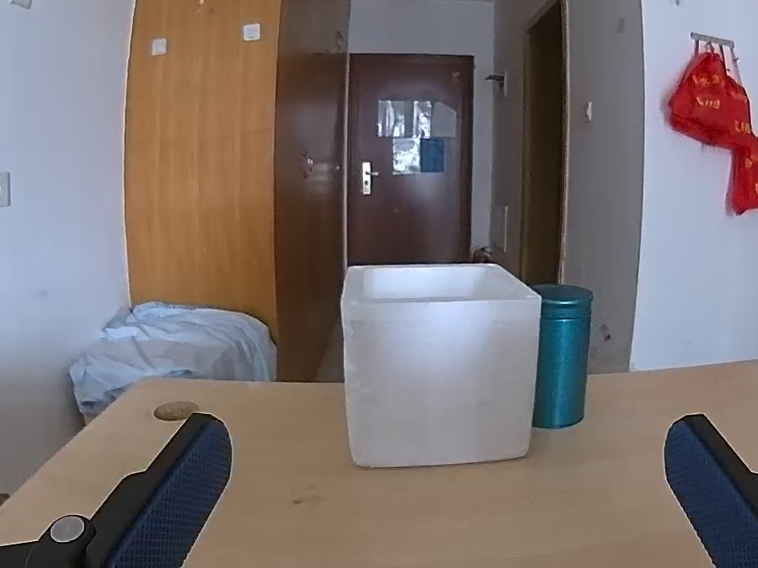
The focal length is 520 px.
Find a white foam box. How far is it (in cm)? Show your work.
Location: (438, 379)
Endpoints: (344, 367), (537, 363)
Size in the image = sqrt((537 - 344)^2 + (367 - 363)^2) = 193 px
Physical size: about 17.3 cm
Depth = focal length * physical size / size in the image = 520 * 17.3 / 193 = 46.6 cm
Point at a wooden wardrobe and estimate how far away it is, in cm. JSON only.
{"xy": [224, 94], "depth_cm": 163.1}
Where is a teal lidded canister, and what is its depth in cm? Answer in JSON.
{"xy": [561, 354], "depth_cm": 53.6}
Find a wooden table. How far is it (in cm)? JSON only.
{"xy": [443, 564], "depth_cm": 33.1}
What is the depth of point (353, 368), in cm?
44.1
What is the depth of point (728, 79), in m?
1.601
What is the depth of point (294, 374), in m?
2.084
